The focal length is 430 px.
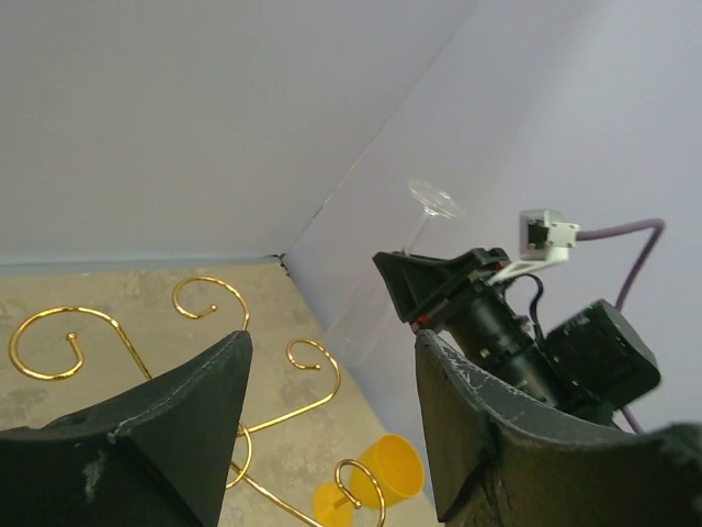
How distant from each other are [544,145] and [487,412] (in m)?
0.703

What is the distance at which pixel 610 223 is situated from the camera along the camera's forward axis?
0.636 metres

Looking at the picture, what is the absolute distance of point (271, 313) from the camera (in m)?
0.860

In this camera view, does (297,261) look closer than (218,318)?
No

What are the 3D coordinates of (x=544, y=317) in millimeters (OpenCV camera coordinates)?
(310, 83, 701)

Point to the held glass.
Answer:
(436, 201)

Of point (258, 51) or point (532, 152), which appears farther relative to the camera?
point (532, 152)

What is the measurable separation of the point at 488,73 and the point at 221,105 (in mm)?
452

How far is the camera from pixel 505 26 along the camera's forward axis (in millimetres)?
710

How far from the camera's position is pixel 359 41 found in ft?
2.155

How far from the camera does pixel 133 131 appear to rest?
0.561 m

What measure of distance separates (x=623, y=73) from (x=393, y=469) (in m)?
0.658

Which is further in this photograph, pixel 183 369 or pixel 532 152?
pixel 532 152

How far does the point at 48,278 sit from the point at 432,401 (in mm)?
692

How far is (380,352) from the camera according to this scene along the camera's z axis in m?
0.877

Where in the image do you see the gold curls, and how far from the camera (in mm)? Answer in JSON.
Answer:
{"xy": [210, 296], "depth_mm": 787}

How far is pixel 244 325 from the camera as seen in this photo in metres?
0.718

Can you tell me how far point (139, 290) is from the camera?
0.702 metres

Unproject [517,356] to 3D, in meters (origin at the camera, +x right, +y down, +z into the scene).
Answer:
(0.130, 0.072, 0.345)
